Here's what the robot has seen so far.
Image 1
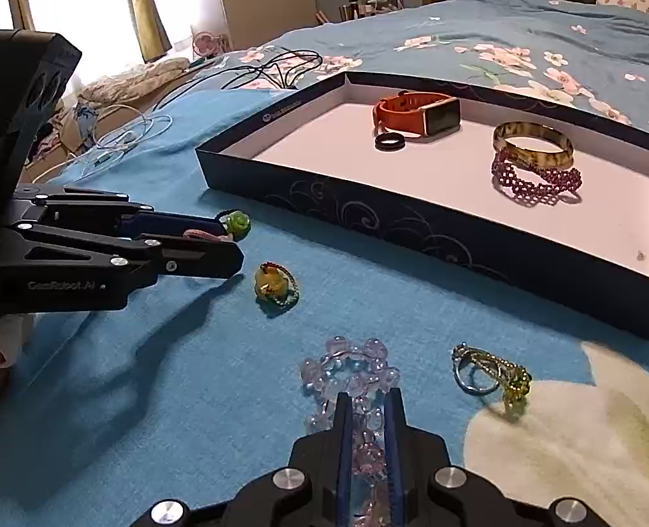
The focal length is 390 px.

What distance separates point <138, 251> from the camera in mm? ~153 millimetres.
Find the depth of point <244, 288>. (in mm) ~193 millimetres.
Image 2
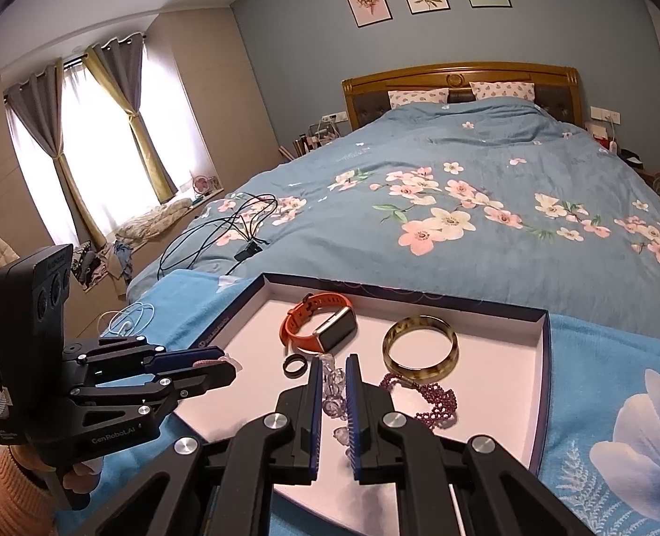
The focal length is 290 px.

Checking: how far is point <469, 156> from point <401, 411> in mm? ~903 millimetres.
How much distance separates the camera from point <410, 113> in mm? ~1610 millimetres.
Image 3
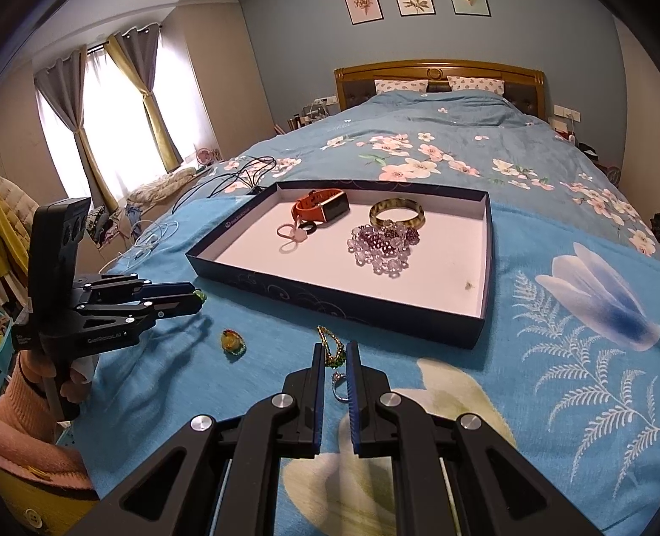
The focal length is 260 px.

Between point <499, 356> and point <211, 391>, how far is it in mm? ~205 millimetres.
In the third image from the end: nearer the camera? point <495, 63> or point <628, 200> Point <628, 200>.
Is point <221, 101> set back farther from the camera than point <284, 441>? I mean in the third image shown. Yes.
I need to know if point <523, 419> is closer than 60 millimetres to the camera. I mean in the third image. No.
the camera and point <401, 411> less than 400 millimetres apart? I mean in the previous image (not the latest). Yes.
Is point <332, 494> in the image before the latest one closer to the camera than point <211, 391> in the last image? Yes.
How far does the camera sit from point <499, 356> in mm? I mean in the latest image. ~138 millimetres.
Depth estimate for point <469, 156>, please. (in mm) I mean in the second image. ~829 millimetres.
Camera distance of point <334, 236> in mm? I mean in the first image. ~211 millimetres.
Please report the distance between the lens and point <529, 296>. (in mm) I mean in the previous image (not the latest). ~319 millimetres.
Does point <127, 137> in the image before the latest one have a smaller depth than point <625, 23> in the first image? No.
